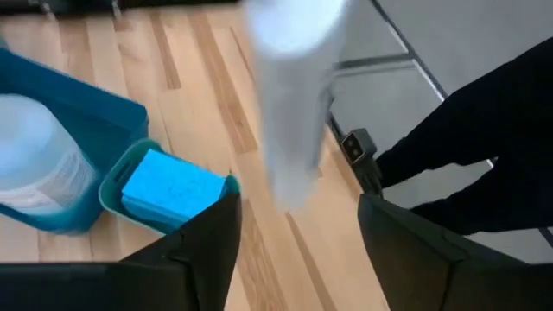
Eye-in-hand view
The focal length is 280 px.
Question: Scanning the gripper left-to-right across the camera view, does it line up with the blue sponge at (171, 189) after or before crossing where it is now?
Answer: before

Question: If the bottle at (48, 174) and the blue sponge at (171, 189) got mixed up and traded places, where would the blue sponge at (171, 189) sit relative to the bottle at (48, 174) afterward, right or left?
Answer: left

